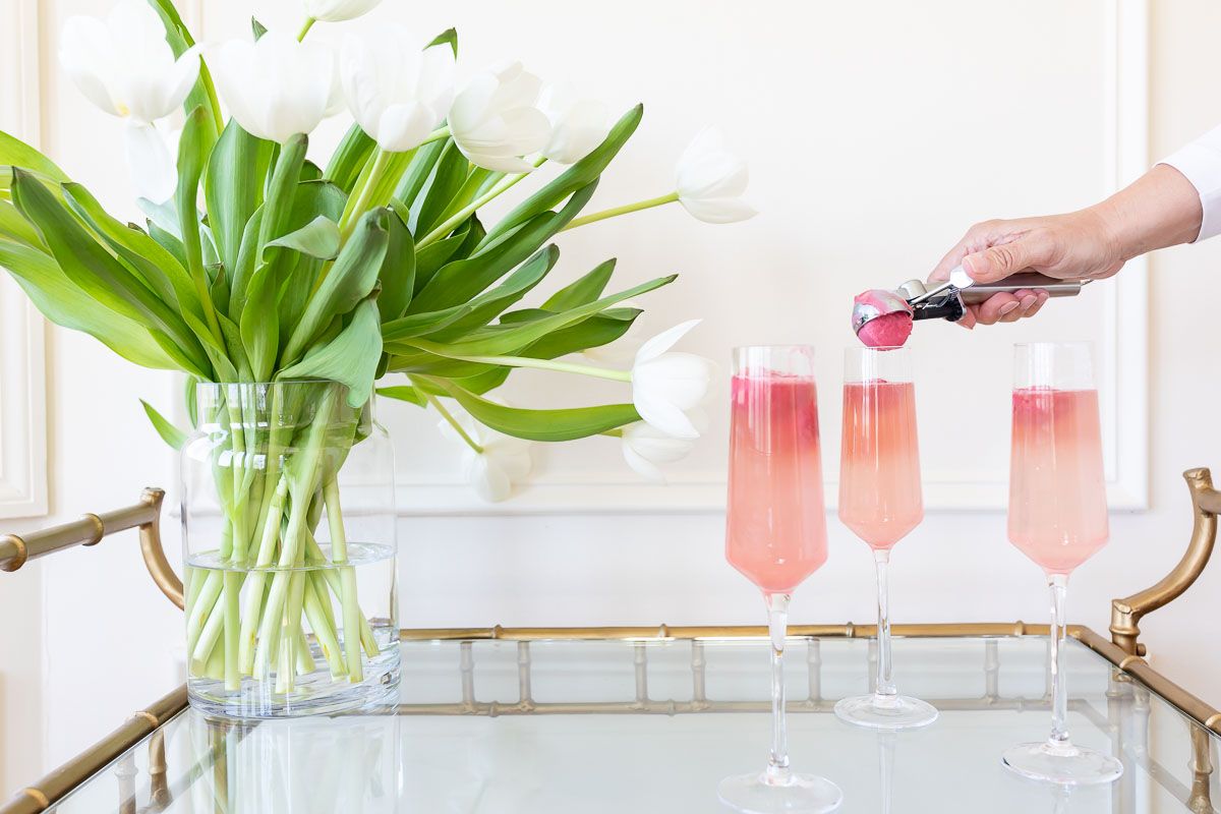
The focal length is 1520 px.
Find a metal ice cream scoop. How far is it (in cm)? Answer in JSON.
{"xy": [947, 298], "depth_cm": 95.0}
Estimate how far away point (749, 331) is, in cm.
112.6
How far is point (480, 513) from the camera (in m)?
1.13
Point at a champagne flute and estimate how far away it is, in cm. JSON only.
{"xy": [1058, 521], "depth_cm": 86.7}
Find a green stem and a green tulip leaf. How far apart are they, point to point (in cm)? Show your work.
Green stem: at (293, 534), depth ≈ 86.2 cm
Green tulip leaf: at (525, 331), depth ≈ 90.2 cm
Difference in the image plane ≈ 17.5 cm
Depth difference = 90.2 − 86.2 = 4.0 cm
Distance = √(difference in the image plane² + depth difference²) = √(17.5² + 4.0²) = 18.0 cm
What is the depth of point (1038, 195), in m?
1.11
